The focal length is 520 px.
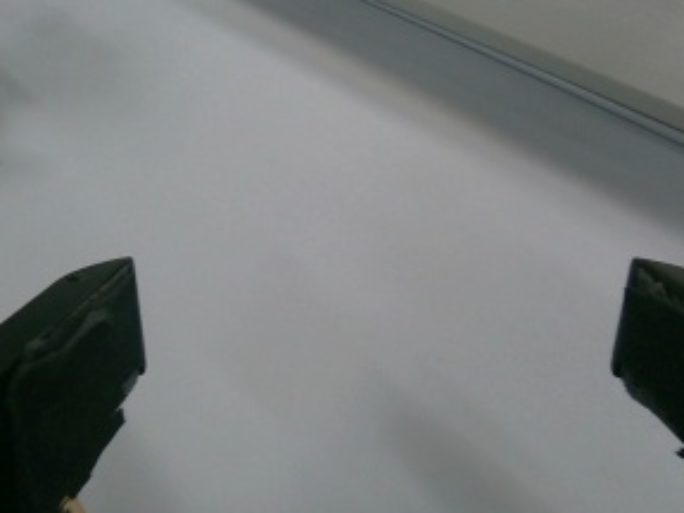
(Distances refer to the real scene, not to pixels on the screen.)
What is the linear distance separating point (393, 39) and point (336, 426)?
202mm

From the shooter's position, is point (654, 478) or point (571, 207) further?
point (571, 207)

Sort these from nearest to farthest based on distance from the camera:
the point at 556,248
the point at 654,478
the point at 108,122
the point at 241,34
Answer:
the point at 654,478
the point at 556,248
the point at 108,122
the point at 241,34

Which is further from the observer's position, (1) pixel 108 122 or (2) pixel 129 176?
(1) pixel 108 122

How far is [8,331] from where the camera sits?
0.066m

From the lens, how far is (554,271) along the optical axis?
0.607 ft

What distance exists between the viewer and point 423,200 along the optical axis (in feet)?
0.684

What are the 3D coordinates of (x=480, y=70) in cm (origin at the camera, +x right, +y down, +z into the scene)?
(6.7, -9.1, 25.0)

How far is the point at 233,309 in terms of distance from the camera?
0.622ft

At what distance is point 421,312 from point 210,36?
0.206 m

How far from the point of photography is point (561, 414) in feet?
0.516

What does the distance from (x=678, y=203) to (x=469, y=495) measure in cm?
13.5

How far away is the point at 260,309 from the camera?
0.188 meters

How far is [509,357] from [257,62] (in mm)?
196

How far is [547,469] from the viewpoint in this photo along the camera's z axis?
15.0 cm

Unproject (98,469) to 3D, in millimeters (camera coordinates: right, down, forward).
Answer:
(-77, 67, 162)

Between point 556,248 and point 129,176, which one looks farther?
point 129,176

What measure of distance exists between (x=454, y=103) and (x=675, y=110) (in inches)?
3.45

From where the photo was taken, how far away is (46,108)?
0.265m

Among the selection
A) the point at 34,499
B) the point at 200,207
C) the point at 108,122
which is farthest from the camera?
the point at 108,122

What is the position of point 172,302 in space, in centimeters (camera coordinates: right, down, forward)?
(-6.4, 1.7, 19.4)

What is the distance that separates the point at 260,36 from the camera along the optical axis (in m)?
0.284
